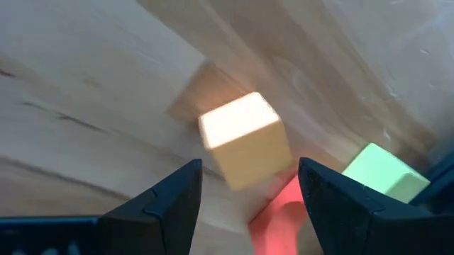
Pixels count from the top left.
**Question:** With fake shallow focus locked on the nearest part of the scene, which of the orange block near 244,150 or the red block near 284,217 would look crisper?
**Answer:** the orange block

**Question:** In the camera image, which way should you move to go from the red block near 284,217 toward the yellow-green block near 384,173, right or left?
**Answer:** right

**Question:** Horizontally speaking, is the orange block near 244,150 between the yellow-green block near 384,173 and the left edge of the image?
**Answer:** yes

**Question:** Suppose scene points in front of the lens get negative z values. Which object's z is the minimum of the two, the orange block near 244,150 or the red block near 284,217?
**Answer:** the red block

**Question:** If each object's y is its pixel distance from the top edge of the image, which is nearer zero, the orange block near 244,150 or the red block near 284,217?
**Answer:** the orange block

